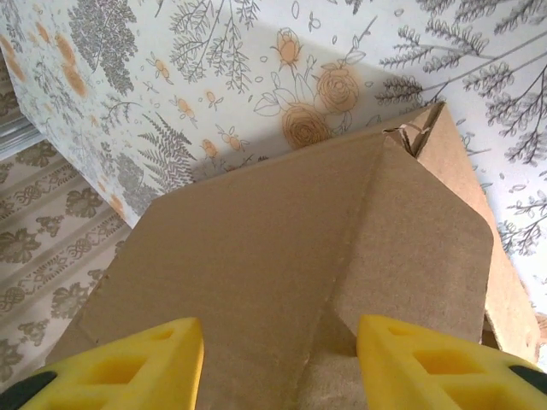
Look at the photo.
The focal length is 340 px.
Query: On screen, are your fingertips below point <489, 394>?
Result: No.
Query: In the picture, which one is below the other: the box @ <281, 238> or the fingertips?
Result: The fingertips.
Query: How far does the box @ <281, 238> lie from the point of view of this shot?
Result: About 14 centimetres.
